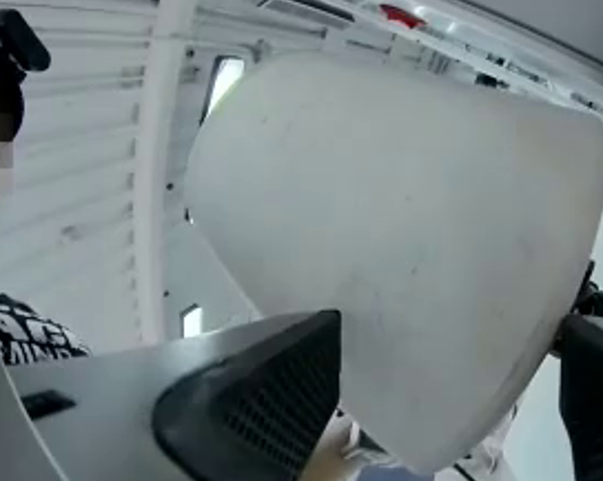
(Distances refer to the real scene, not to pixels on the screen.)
Work out how far point column 251, row 56 is from point column 176, row 72. A rough figure will do.
Answer:
0.6 meters
Checking: how far is point column 227, row 9 from point column 202, row 253? A rough figure will do.
Answer:
2.4 meters
Say how far point column 548, row 29 is from point column 156, row 293. A rough figure will do.
Answer:
3.4 meters
Find the distance between point column 227, row 9 and the camera. A rough figure will do.
Answer:
2.2 meters
Does point column 548, row 29 lie farther from the camera than point column 448, row 382?
Answer:
Yes
In this picture, how far from the camera is point column 202, row 253? A rough figure will do.
Answer:
3.9 meters
Can you see whether point column 156, row 293 or point column 251, row 56 is farther from the camera?
Answer:
Point column 156, row 293
